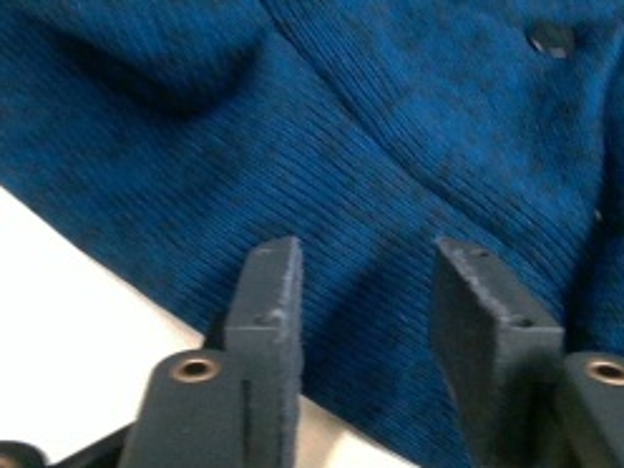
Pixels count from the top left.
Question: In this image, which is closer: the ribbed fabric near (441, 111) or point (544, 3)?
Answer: the ribbed fabric near (441, 111)

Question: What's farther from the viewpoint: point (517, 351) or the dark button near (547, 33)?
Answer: the dark button near (547, 33)

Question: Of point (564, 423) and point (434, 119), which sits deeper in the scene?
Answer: point (434, 119)

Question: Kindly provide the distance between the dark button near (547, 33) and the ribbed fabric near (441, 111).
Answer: about 5.7 cm

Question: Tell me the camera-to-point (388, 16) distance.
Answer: about 14.4 cm

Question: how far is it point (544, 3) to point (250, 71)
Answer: about 10.0 cm

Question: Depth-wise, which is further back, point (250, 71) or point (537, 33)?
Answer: point (537, 33)

